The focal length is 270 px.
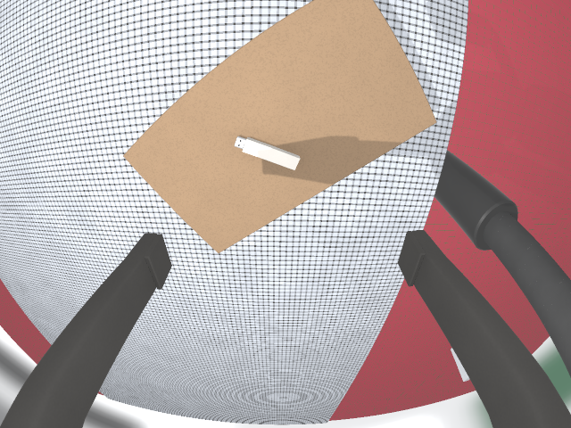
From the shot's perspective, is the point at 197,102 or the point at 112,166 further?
the point at 112,166

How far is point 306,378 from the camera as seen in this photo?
0.574 meters

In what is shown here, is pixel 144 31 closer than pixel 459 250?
Yes

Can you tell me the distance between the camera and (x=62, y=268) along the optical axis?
0.382m

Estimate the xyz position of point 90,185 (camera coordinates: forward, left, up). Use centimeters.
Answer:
(29.7, 25.6, 3.8)

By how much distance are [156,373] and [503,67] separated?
185.5 cm

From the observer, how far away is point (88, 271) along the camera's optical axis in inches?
15.05

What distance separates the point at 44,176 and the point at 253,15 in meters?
0.351

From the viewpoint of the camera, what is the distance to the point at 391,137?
0.196m

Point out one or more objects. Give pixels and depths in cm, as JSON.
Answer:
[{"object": "plug", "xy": [268, 152], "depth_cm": 19.6}, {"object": "box", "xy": [292, 102], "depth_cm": 18.2}]

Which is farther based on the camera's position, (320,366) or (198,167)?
(320,366)

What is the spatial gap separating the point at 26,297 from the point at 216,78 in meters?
0.727

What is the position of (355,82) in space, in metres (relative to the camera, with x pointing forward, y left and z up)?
(0.174, -0.049, 0.092)

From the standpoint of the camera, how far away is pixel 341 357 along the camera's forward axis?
1.699ft

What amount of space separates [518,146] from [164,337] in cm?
182.2

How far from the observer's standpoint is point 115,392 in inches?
29.17

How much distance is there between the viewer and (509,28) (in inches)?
31.48

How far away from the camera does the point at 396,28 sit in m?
0.211
